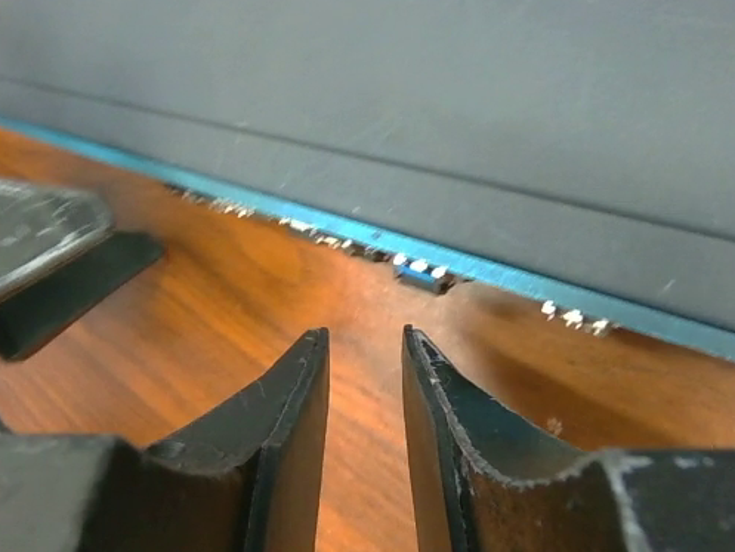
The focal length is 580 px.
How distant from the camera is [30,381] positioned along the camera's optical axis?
0.32 meters

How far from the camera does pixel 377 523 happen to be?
19.5cm

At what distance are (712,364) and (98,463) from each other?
0.15 meters

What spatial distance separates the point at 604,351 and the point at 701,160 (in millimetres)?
66

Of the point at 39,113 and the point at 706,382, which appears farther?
the point at 39,113

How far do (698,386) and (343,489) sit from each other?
0.12 meters

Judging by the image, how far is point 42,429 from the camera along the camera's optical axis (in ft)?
1.02

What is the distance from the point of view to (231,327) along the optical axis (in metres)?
0.23

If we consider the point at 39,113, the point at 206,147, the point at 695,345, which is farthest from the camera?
the point at 39,113

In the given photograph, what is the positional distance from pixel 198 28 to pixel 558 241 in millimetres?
128

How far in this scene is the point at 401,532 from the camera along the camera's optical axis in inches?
7.49

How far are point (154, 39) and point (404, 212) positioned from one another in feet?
0.37

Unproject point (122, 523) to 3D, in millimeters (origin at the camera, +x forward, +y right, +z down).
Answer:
(36, -15, 16)

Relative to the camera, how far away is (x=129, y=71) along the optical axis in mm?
196

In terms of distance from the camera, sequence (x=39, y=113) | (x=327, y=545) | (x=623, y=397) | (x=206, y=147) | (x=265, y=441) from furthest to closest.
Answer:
1. (x=39, y=113)
2. (x=327, y=545)
3. (x=206, y=147)
4. (x=623, y=397)
5. (x=265, y=441)

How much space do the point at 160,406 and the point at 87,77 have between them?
0.454 feet

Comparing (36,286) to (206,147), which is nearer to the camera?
(206,147)

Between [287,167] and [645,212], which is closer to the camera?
[645,212]

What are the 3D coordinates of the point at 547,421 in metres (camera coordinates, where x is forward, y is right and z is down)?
(0.164, 0.051, 0.041)

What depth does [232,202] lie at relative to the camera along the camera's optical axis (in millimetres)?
172

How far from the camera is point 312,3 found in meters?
0.15

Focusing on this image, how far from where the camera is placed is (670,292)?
0.11 meters

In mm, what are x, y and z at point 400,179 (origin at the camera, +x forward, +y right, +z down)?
(139, 8, -23)
